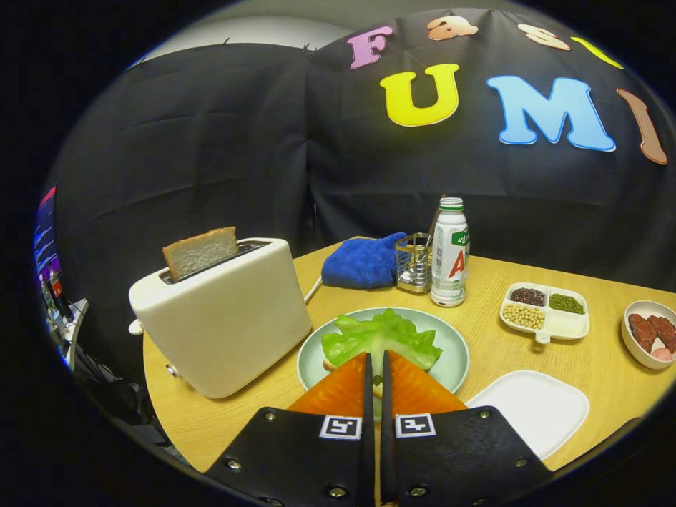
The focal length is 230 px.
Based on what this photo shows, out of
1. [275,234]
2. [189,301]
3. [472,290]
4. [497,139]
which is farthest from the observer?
[275,234]

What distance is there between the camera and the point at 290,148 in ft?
3.249

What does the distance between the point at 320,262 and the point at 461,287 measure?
41.5cm

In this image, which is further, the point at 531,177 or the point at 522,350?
the point at 531,177

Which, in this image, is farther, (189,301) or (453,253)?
(453,253)

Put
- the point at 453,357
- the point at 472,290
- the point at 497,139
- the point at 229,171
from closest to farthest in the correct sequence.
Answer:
the point at 453,357, the point at 472,290, the point at 497,139, the point at 229,171

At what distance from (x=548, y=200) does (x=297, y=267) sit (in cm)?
73.4

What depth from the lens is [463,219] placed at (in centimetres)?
31.6

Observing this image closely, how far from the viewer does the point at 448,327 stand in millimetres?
264

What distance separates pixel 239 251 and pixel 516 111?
765 millimetres

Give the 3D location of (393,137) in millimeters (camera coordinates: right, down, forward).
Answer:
(173, -468, 710)

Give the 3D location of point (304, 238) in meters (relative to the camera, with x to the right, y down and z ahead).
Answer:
(-0.170, -0.086, 1.166)

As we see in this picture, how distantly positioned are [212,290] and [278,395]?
0.162 meters

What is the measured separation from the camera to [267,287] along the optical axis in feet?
0.886

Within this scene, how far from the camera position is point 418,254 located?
0.403 metres

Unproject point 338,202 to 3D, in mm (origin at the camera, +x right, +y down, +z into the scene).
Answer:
(-5, -252, 997)

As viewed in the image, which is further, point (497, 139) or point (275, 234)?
point (275, 234)

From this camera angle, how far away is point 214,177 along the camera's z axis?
0.827m

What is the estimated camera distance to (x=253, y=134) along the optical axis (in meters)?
0.865

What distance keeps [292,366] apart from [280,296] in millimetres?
112

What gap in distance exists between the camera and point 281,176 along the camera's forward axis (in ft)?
3.306

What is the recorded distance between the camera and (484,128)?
1.579 feet

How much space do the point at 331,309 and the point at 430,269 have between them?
8.02 inches
